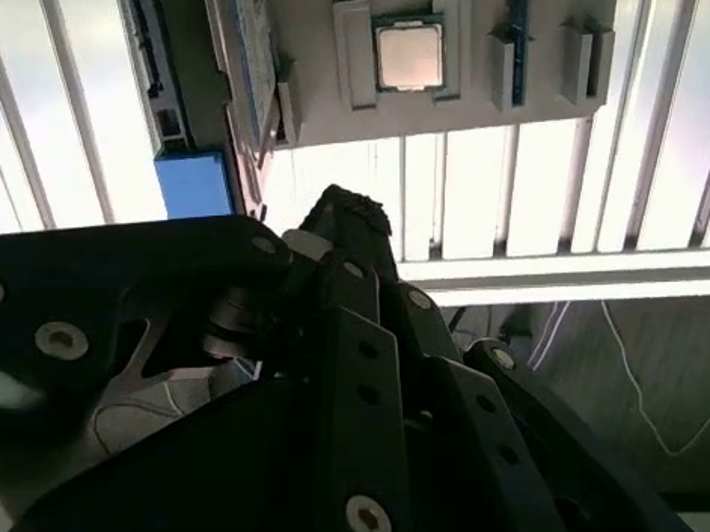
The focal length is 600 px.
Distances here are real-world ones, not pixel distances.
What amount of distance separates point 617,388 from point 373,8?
1.55 metres

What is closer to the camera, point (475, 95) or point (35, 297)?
point (35, 297)

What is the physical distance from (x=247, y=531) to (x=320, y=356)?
0.100ft

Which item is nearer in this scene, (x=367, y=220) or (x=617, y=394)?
(x=367, y=220)

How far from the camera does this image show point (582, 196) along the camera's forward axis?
364 mm

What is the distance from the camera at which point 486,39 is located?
303 millimetres

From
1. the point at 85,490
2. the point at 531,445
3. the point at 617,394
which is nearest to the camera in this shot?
the point at 85,490

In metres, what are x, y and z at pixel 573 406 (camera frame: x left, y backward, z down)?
(-0.580, -1.642, 0.374)

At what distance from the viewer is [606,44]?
0.946ft

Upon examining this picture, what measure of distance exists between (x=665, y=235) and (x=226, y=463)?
37.5 centimetres

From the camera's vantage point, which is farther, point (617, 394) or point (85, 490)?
point (617, 394)

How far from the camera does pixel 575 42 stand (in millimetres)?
295

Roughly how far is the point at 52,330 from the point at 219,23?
0.387 ft

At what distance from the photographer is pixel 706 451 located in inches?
68.73

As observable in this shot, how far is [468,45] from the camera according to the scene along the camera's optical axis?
0.30 metres

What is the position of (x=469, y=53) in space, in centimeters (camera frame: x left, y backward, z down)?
(-5.6, -30.0, -10.5)

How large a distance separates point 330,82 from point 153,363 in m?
0.24

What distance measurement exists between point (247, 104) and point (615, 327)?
4.874ft

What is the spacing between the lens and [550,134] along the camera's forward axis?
0.34 metres

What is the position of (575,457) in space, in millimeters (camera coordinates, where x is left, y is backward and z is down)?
(-37, -103, 32)

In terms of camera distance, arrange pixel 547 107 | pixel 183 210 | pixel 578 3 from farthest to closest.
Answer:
pixel 547 107
pixel 578 3
pixel 183 210

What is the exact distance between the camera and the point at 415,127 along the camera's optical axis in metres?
0.33

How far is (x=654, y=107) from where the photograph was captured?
1.109ft
